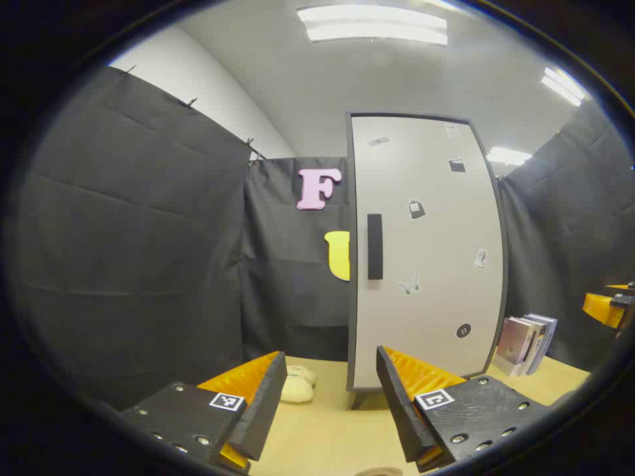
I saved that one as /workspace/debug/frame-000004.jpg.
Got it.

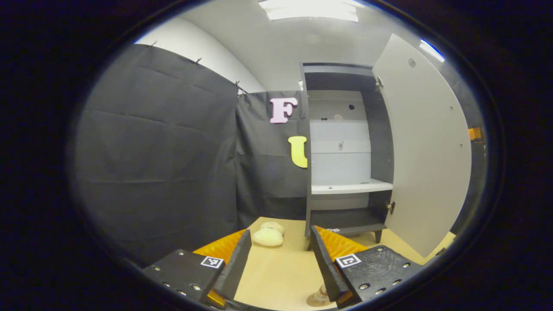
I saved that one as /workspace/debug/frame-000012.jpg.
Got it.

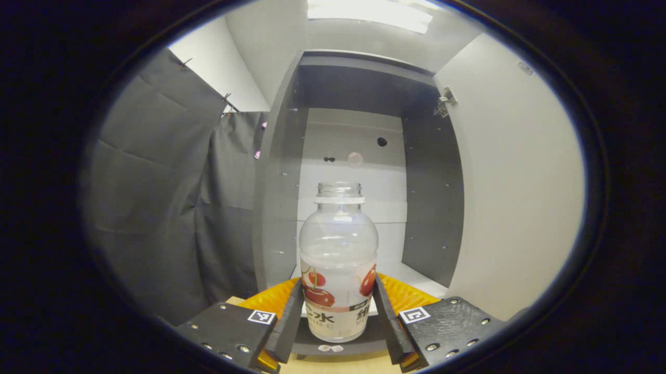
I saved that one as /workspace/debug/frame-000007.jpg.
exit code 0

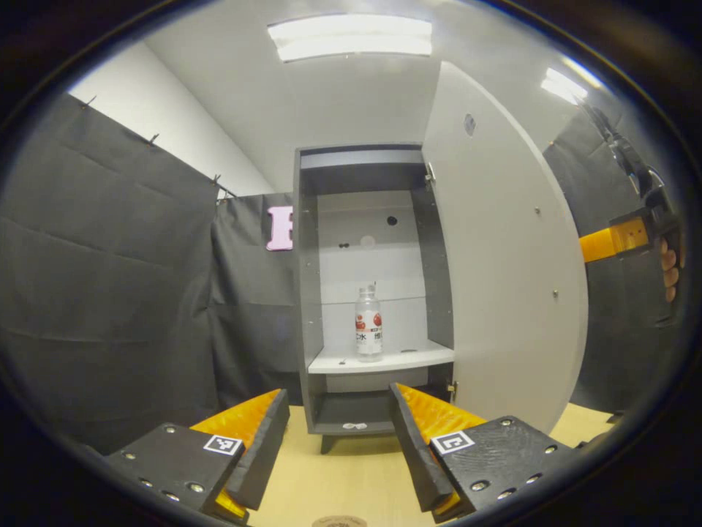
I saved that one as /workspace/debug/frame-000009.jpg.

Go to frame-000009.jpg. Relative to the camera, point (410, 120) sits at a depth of two hundred eleven centimetres.
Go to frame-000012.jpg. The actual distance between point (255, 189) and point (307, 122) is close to ninety-nine centimetres.
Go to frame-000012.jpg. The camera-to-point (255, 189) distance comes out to one hundred thirty centimetres.
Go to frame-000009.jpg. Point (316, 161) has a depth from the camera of sixty-three centimetres.
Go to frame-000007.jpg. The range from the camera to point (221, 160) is ninety-six centimetres.
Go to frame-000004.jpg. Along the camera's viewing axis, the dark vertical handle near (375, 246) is forty-six centimetres out.
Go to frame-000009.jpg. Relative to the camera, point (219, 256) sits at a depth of one hundred thirty centimetres.
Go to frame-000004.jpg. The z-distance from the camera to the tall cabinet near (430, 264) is forty-five centimetres.
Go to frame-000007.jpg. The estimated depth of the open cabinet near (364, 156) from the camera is fifty-eight centimetres.
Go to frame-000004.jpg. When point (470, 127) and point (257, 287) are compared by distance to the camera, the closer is point (470, 127).
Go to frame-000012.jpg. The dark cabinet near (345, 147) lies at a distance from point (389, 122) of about thirty-four centimetres.
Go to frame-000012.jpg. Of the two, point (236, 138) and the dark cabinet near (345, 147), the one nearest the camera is the dark cabinet near (345, 147).
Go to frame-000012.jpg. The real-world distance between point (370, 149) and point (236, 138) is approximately one hundred twenty-three centimetres.
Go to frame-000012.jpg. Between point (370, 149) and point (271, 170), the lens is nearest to point (370, 149).
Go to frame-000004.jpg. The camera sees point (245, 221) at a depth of one hundred thirty-seven centimetres.
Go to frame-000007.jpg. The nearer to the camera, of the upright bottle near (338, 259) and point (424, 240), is the upright bottle near (338, 259).
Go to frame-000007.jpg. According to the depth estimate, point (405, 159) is fifty-nine centimetres from the camera.
